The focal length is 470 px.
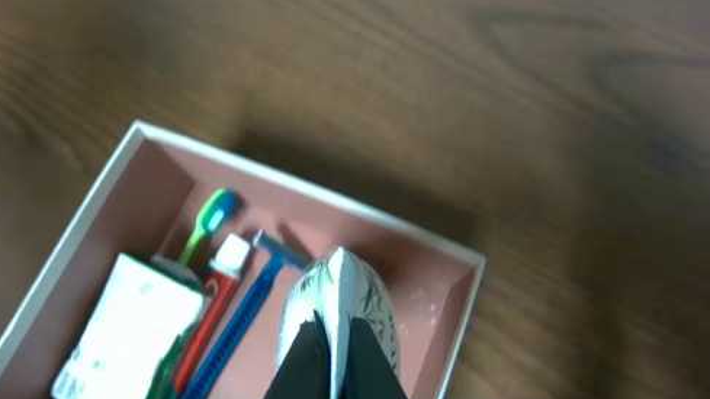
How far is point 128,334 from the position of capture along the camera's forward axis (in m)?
0.25

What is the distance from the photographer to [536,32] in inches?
14.04

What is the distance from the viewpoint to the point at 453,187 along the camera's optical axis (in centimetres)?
32.1

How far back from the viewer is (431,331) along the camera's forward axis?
290 mm

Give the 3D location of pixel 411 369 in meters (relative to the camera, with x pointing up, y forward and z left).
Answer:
(-0.101, 0.285, -0.033)

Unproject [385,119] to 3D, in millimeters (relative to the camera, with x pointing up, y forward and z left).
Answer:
(57, 338, -21)

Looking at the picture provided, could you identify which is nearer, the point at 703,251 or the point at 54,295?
the point at 54,295

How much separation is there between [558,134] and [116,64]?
0.34 metres

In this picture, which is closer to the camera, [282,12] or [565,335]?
[565,335]

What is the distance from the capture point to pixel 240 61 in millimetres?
359

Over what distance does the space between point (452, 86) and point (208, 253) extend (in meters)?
0.21

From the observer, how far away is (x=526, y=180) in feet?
1.05

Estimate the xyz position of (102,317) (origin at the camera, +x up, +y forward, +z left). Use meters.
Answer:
(-0.064, 0.250, 0.137)

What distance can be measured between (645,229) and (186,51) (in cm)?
35.1

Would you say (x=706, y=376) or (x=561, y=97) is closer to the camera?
(x=706, y=376)

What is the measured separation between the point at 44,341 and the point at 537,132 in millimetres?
324

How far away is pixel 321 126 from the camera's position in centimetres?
33.8

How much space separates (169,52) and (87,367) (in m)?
0.24

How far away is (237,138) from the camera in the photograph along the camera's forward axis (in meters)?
0.34

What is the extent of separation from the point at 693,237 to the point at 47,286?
372mm

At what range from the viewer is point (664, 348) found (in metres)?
0.28

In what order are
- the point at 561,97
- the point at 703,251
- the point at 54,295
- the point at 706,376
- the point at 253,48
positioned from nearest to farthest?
the point at 54,295
the point at 706,376
the point at 703,251
the point at 561,97
the point at 253,48

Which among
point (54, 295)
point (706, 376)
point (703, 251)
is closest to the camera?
point (54, 295)
